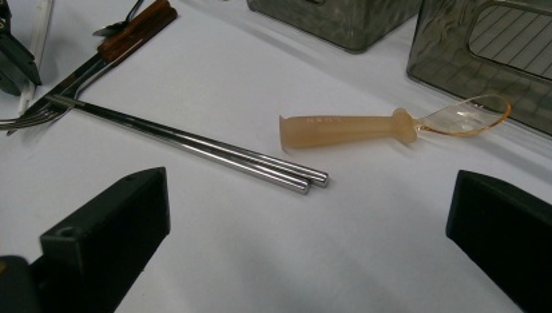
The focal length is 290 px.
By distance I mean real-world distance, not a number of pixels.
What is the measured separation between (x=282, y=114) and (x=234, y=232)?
8.9 cm

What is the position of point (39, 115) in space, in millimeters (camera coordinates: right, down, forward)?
(-189, -33, 231)

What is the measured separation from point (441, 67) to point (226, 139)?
147 mm

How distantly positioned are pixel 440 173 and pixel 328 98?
87 mm

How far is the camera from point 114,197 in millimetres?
67

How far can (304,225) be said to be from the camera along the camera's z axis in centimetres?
14.8

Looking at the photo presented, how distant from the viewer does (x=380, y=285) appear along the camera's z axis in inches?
4.97

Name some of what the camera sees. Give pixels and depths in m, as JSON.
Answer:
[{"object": "amber spoon", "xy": [369, 129], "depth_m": 0.172}]

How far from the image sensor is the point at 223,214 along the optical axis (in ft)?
0.519

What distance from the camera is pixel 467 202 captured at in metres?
0.083

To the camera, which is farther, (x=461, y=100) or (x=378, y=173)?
(x=461, y=100)

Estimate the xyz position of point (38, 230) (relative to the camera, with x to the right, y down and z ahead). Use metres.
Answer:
(-0.138, 0.043, 0.167)

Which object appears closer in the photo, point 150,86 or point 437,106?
point 437,106

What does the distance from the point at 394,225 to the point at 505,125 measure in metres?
0.098

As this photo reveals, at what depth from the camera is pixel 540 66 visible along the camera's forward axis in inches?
5.70

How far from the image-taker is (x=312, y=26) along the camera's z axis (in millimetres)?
248

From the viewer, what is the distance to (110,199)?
0.218ft

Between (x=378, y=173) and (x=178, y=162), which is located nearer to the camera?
(x=378, y=173)
